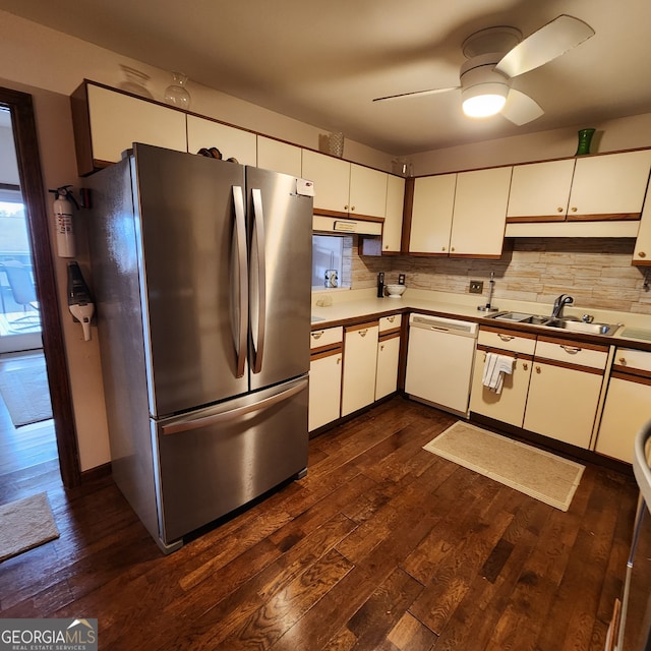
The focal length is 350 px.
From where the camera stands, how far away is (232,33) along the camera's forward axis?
1673mm

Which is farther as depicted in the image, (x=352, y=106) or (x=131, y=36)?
(x=352, y=106)

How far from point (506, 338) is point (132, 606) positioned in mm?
2730

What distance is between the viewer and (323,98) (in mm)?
2381

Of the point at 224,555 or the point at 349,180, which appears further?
the point at 349,180

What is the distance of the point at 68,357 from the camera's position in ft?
6.52

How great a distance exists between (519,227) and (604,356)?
1.17 metres

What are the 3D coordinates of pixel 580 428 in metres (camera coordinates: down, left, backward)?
(0.73, -1.79, -2.48)

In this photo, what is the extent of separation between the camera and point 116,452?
203 cm

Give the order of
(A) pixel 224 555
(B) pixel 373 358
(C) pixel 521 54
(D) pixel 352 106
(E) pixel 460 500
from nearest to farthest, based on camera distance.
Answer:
1. (C) pixel 521 54
2. (A) pixel 224 555
3. (E) pixel 460 500
4. (D) pixel 352 106
5. (B) pixel 373 358

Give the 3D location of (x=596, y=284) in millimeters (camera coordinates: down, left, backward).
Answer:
(-322, -2120, -2754)

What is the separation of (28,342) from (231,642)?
497cm

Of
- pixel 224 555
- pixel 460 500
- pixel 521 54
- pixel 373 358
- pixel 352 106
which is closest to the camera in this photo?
pixel 521 54

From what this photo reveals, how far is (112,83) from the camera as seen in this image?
1.91 m

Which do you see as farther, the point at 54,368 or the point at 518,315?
the point at 518,315

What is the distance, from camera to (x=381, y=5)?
1447mm

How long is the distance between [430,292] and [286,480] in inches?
96.9

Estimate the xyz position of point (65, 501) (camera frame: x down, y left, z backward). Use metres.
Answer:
(0.99, 1.46, -1.98)

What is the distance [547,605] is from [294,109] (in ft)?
10.5

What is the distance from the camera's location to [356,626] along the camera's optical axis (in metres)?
1.37

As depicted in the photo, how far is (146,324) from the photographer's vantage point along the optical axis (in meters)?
1.42

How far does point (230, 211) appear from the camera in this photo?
1549 mm

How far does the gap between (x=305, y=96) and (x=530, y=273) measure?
2.31 metres
